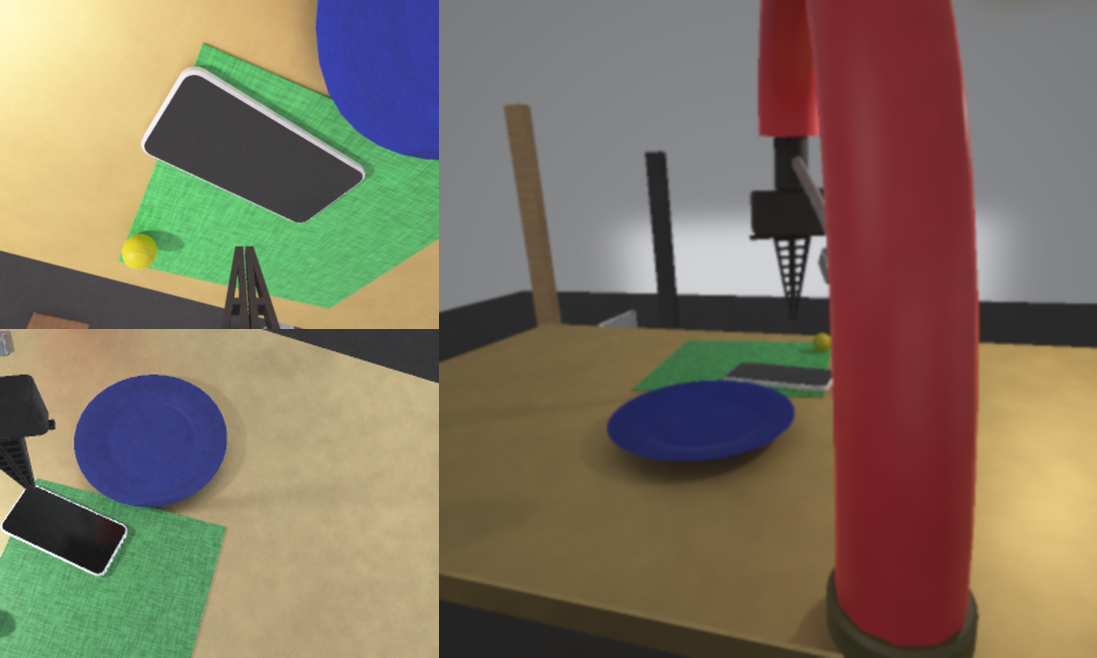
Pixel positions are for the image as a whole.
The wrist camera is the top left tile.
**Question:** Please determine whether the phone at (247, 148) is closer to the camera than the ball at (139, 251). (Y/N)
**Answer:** Y

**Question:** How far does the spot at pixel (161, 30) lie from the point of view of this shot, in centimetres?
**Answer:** 16.9

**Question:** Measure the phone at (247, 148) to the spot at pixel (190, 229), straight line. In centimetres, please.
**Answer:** 11.3

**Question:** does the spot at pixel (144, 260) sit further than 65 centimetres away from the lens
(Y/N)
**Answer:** N

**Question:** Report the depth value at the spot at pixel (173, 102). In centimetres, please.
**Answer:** 18.7

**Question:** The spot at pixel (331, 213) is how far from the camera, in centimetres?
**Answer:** 26.6

